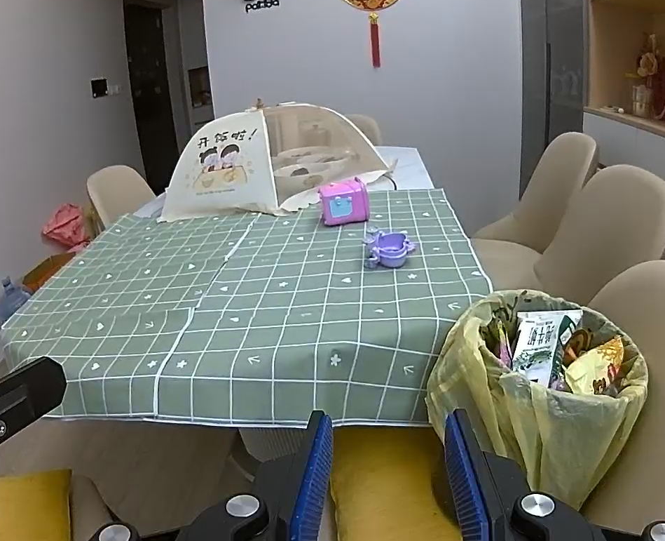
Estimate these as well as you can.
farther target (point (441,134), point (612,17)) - point (441,134)
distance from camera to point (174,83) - 4.3 m
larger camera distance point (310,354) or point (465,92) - point (465,92)
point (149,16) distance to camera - 3.7 m
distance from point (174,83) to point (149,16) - 0.9 m
